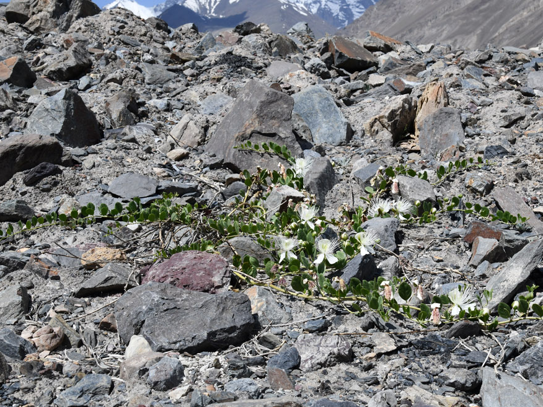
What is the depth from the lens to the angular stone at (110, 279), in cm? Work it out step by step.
Opposite edges: (75, 293), (138, 283)
Physical size across the line of sight ≈ 31.2 cm
Apparent size = √((138 - 75)² + (293 - 283)²) = 64 px
Focal length ≈ 540 px
Distance from the camera = focal length × physical size / apparent size = 540 × 31.2 / 64 = 263.2 cm
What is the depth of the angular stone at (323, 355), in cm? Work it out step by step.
Opposite edges: (299, 355), (351, 344)
Physical size across the line of sight ≈ 20.6 cm
Apparent size = √((351 - 299)² + (355 - 344)²) = 53 px
Distance from the camera = focal length × physical size / apparent size = 540 × 20.6 / 53 = 209.9 cm
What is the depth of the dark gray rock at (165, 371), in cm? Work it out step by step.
Opposite edges: (148, 373), (184, 373)
Physical size across the line of sight ≈ 12.8 cm
Apparent size = 184 - 148 = 36 px
Distance from the camera = focal length × physical size / apparent size = 540 × 12.8 / 36 = 192.0 cm
